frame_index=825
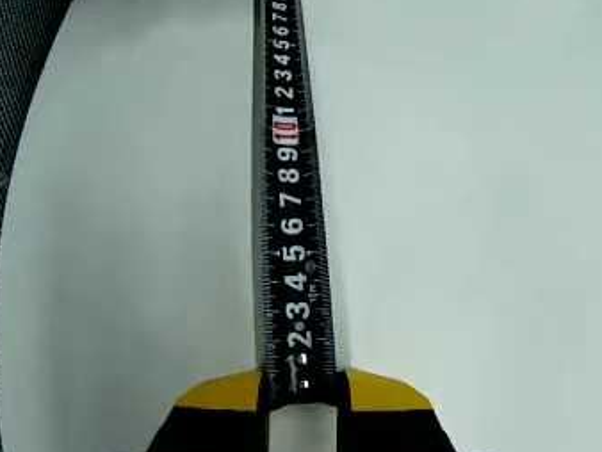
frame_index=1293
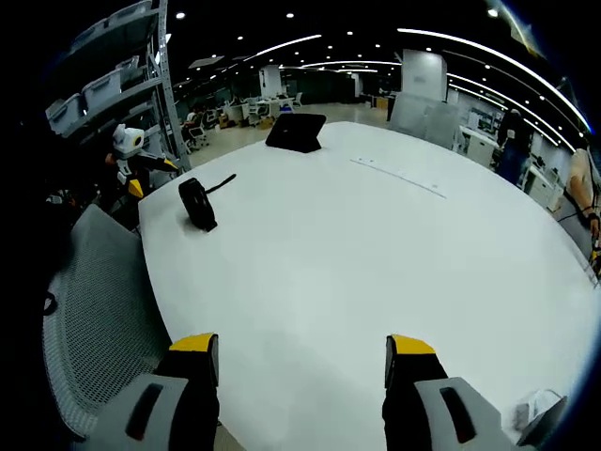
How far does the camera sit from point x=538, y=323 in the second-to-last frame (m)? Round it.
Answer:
About 0.13 m.
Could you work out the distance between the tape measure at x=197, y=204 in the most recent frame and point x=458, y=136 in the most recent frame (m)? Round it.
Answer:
Best guess: 1.41 m.
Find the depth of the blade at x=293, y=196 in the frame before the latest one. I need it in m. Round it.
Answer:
Approximately 0.13 m.
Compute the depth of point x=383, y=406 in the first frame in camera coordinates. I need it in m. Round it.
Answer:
Close to 0.09 m.
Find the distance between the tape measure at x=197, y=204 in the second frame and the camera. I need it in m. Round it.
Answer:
About 0.33 m from the camera.
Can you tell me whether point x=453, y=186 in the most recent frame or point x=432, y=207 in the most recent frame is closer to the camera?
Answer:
Point x=432, y=207 in the most recent frame is nearer.
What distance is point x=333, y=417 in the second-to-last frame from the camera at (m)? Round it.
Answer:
Close to 0.13 m.
